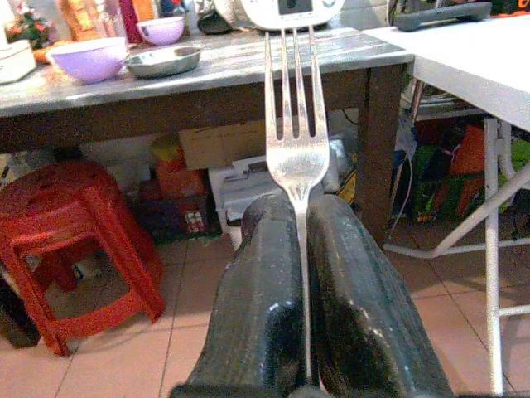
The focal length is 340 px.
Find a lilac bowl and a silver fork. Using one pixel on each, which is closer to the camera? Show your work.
Lilac bowl: at (93, 61), depth ≈ 61.5 cm
Silver fork: at (296, 161), depth ≈ 11.5 cm
Compare the depths: 11.5 < 61.5
Closer: silver fork
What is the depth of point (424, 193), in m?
1.11
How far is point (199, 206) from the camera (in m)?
1.28
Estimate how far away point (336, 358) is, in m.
0.06
